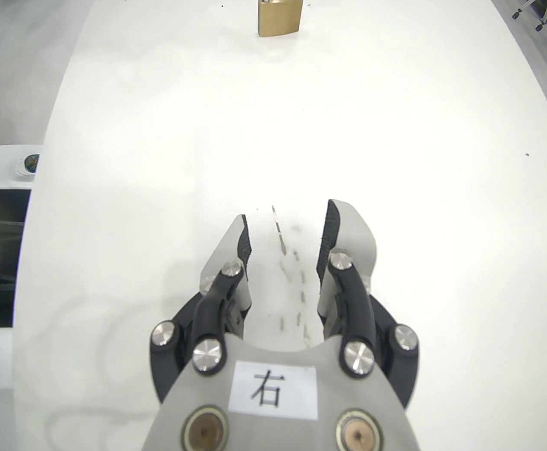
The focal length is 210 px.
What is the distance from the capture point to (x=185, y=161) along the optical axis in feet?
0.538

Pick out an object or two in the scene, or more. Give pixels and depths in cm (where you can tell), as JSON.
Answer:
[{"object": "faint bead chain", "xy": [301, 296]}, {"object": "padlock", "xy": [279, 17], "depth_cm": 18.1}, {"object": "thin key", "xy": [277, 226], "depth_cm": 15.7}]

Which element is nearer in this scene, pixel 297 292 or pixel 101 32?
pixel 297 292

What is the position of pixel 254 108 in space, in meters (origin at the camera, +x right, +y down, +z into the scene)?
(-0.017, -0.106, 0.177)

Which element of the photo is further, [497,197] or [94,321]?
[497,197]

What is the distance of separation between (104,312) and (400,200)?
0.792 ft

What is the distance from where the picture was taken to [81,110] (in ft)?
0.557

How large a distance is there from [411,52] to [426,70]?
0.028 m

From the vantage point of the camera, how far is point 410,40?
0.208 metres

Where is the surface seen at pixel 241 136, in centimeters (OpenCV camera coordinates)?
(-2.7, -7.7, 17.1)

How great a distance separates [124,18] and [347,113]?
27.3cm

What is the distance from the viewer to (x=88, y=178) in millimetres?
157

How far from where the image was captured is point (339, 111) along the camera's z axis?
0.182 m

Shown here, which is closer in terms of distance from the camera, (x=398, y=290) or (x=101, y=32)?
(x=398, y=290)

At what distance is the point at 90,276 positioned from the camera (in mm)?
143

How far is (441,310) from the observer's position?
0.153 m

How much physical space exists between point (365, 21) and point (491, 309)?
0.318 meters

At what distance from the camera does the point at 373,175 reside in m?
0.170
